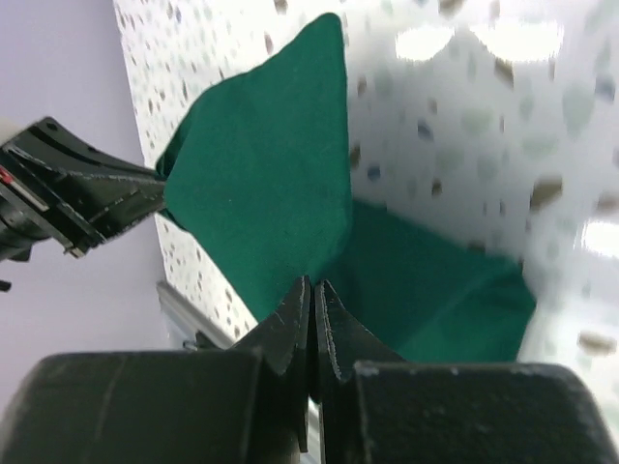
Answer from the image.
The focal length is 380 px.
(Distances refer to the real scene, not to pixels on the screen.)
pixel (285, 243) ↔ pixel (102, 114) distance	26.8 inches
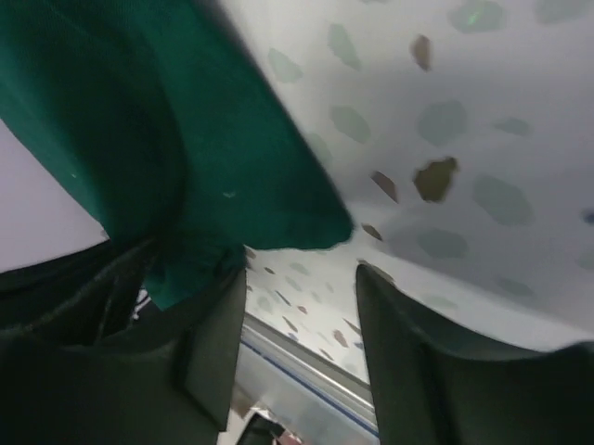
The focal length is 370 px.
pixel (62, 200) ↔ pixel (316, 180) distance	27.8 inches
